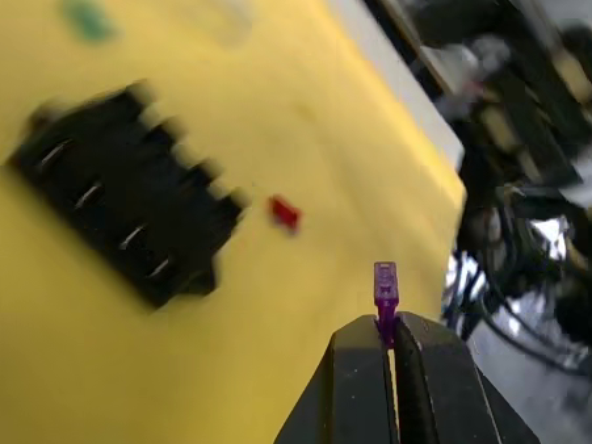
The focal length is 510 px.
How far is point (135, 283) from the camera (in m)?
0.176
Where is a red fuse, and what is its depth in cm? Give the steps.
Position in the image: (285, 213)
Edges: (269, 204), (298, 223)
Size in pixels = sqrt((298 - 269)**2 + (223 - 204)**2) = 35 px
Physical size ~ 1.9 cm
Distance = focal length * physical size / size in pixels = 510 * 1.9 / 35 = 27.7 cm
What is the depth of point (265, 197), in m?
0.271
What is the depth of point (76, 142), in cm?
16.7
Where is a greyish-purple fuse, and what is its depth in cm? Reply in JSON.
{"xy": [383, 285], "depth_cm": 10.0}
